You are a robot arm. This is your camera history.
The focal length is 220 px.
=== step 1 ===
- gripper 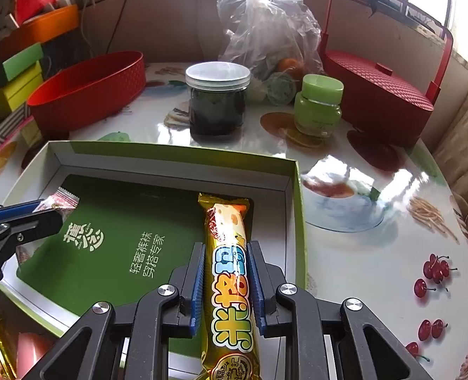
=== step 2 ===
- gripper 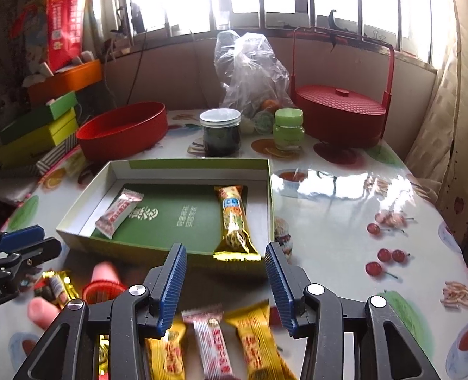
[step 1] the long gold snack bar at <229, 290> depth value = 4 in
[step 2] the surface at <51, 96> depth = 18 in
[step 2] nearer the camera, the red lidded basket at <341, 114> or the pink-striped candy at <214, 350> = The pink-striped candy
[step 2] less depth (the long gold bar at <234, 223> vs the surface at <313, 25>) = The long gold bar at <234, 223>
